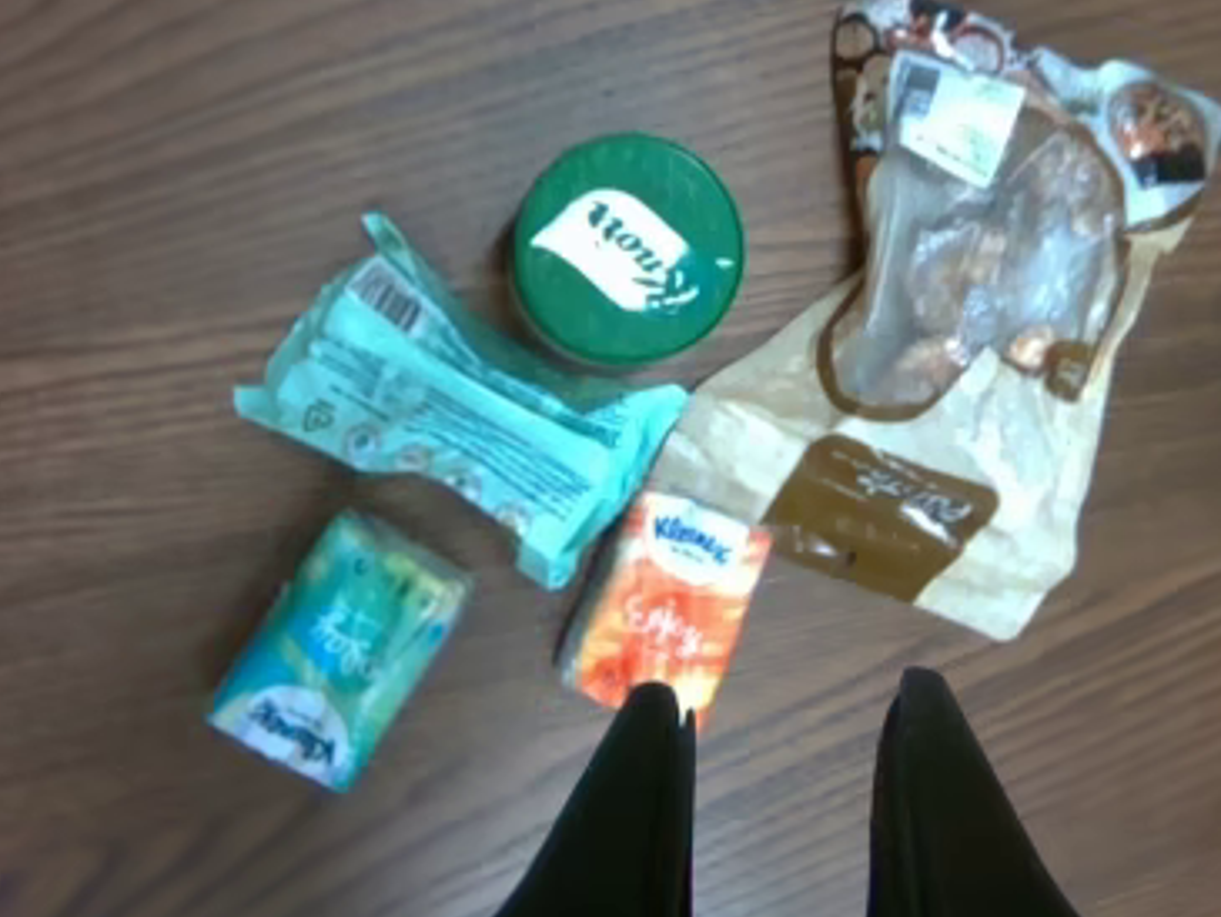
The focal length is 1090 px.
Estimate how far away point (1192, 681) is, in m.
0.443
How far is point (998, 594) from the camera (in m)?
0.412
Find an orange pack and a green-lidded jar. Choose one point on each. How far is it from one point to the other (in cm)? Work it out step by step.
Orange pack: pixel (657, 634), depth ≈ 36.5 cm
Green-lidded jar: pixel (627, 235), depth ≈ 30.6 cm
Gap across the image ≈ 12.7 cm
Depth gap = 36.5 − 30.6 = 5.9 cm
Straight-line distance = √(gap across the image² + depth gap²) = √(12.7² + 5.9²) = 14.0 cm
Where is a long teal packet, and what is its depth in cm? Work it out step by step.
Position in the image: (403, 386)
Opposite edges: (305, 312), (627, 498)
Size in pixels = √((627 − 305)² + (498 − 312)²) = 372 px
Real size ≈ 12.2 cm
Distance = focal length × real size / size in pixels = 1090 × 12.2 / 372 = 35.7 cm
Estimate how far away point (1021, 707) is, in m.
0.426
